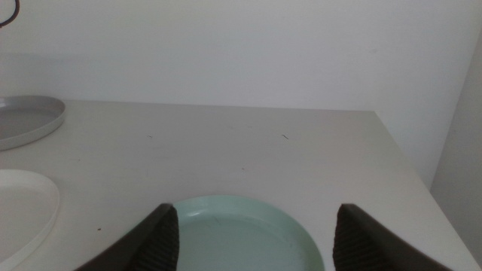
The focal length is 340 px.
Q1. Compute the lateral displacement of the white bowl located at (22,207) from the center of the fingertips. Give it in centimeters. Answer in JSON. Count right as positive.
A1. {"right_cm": -24.9}

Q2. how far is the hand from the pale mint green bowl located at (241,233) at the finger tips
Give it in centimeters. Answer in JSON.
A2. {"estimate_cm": 23.2}

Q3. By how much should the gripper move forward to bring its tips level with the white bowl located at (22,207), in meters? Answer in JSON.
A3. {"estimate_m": 0.225}

